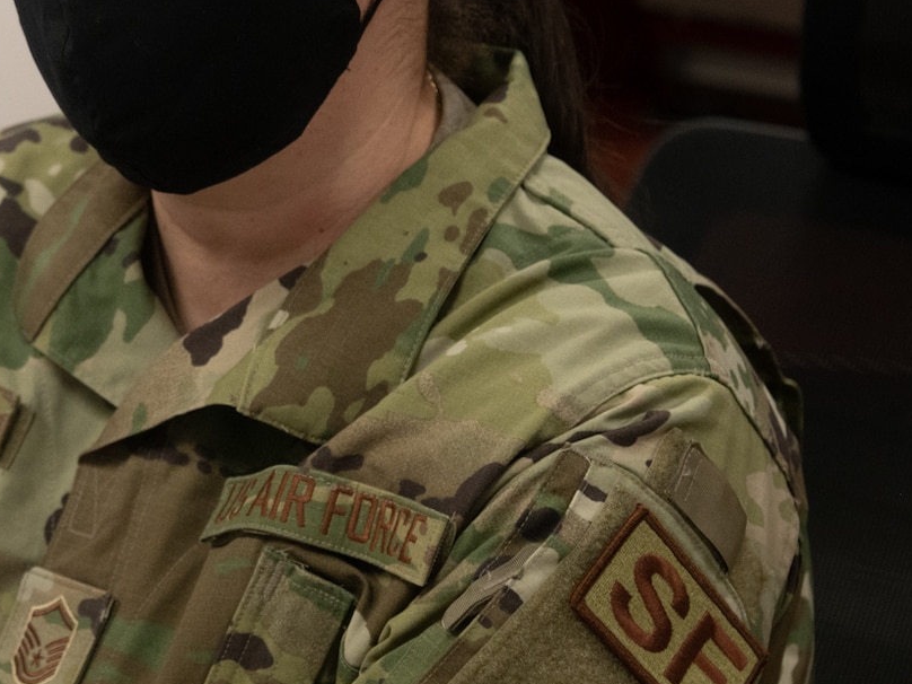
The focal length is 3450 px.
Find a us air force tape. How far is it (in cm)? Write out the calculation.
Position in the image: (333, 518)
Opposite edges: (218, 493), (441, 541)
Span in pixels = √((441 - 218)² + (541 - 493)²) = 228 px
Physical span ≈ 7.6 cm
Depth = focal length · physical span / span in pixels = 3450 · 7.6 / 228 = 115.0 cm
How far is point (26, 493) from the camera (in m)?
1.236
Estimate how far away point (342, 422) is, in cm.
117.8
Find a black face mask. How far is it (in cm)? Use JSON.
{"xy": [182, 28], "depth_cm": 120.9}
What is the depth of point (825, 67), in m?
1.396
